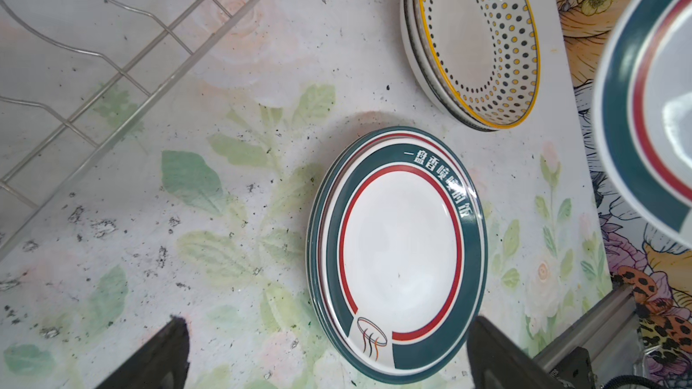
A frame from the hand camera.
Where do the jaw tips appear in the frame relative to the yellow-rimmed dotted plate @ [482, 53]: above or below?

In the frame, the jaw tips are below the yellow-rimmed dotted plate @ [482, 53].

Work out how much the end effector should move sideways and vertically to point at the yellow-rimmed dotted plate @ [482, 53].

Roughly 17.7 cm right and 4.5 cm up.

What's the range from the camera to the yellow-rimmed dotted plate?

The yellow-rimmed dotted plate sits about 34.6 cm away.

